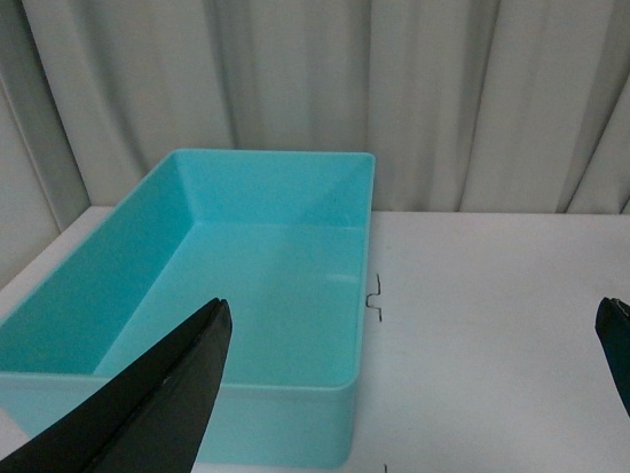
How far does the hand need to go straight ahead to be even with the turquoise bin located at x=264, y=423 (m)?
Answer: 0.101m
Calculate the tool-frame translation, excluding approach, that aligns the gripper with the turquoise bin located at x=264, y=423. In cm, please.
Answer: left 7.2cm, down 19.0cm
